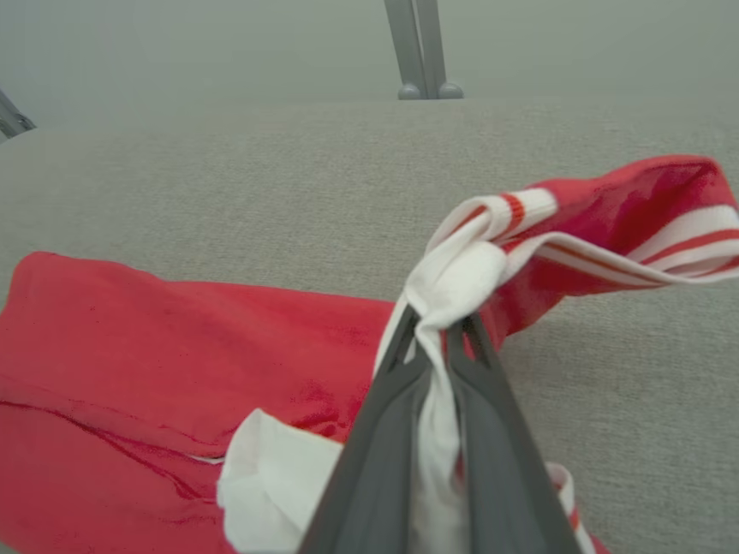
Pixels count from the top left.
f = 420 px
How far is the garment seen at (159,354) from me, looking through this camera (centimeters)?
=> 24.3 cm
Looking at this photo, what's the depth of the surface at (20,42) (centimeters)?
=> 89.9 cm
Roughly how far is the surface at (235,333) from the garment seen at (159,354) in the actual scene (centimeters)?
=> 4.6 cm
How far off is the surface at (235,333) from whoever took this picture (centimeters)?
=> 23.1 cm
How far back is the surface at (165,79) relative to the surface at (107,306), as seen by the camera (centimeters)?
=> 58.1 cm
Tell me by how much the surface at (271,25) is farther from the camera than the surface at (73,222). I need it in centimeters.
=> 30.8 cm
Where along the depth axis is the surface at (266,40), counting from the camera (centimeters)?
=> 71.1 cm
